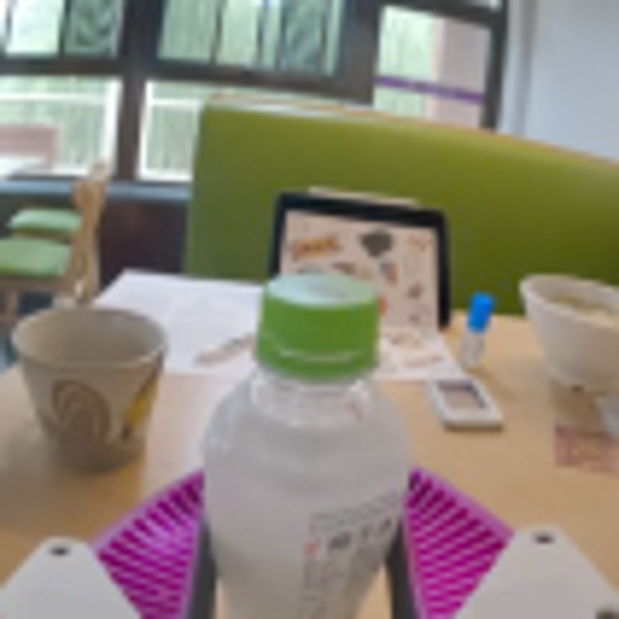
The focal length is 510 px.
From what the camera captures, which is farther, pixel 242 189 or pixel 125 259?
pixel 125 259

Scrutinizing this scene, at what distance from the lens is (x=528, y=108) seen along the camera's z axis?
104.76 inches

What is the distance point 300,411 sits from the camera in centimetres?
11.2

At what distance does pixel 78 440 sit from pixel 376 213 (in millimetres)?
531

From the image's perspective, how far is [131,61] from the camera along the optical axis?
2677mm

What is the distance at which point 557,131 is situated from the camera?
92.36 inches

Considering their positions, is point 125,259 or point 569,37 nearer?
point 569,37

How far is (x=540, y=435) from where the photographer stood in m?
0.431

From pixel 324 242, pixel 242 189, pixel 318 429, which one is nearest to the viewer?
pixel 318 429

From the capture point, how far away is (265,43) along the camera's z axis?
276.3 centimetres

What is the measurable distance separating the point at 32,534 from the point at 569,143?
2.646 meters

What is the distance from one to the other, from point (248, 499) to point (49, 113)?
3.288m

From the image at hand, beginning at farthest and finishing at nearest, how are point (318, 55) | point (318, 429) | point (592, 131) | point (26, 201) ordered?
point (318, 55)
point (26, 201)
point (592, 131)
point (318, 429)

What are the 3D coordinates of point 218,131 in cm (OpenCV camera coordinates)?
(-22.3, -43.7, 119.5)

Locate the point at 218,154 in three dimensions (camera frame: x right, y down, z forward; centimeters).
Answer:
(-22.4, -38.1, 121.2)

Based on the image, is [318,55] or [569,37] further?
[318,55]

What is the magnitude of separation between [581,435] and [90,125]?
3.119m

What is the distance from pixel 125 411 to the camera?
0.309 metres

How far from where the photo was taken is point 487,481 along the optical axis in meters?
0.363

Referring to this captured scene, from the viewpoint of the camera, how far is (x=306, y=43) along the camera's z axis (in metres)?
2.792

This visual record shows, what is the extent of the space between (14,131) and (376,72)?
2316 mm

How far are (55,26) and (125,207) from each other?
1.277 meters

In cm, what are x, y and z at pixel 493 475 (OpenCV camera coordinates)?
(14.4, 13.2, 37.0)
